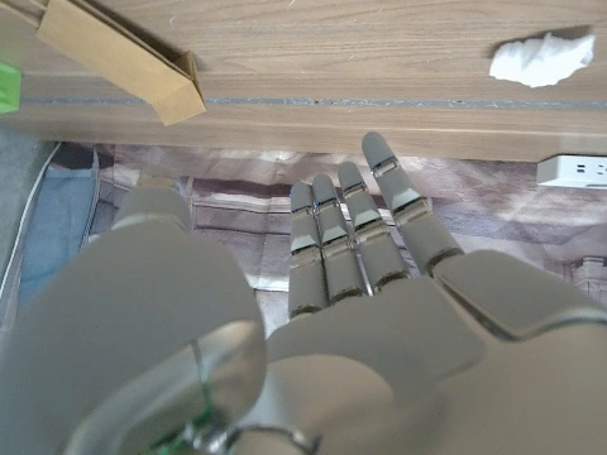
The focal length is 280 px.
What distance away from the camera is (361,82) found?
35.4 cm

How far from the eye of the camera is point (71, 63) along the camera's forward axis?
0.403m

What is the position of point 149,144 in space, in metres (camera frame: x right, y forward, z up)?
(-0.396, 0.779, 0.197)

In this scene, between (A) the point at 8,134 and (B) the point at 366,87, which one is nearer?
(B) the point at 366,87

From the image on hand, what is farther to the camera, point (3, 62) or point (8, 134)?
point (8, 134)

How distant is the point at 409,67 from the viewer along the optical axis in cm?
30.8

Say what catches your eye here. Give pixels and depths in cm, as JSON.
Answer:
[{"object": "crumpled white scrap", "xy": [543, 57], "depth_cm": 23.2}]

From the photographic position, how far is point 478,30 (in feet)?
0.793

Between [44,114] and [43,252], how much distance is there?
0.372m

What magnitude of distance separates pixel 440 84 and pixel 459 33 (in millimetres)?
87

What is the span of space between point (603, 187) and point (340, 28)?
629 mm

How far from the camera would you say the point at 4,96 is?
16.74 inches

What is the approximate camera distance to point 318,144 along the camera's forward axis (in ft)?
2.024

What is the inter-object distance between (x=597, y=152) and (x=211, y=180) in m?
0.796

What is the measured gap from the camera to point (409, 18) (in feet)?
0.788

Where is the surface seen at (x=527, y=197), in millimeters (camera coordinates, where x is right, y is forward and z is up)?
(496, 581, 60)

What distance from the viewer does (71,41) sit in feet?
1.040

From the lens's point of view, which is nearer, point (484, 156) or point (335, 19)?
point (335, 19)
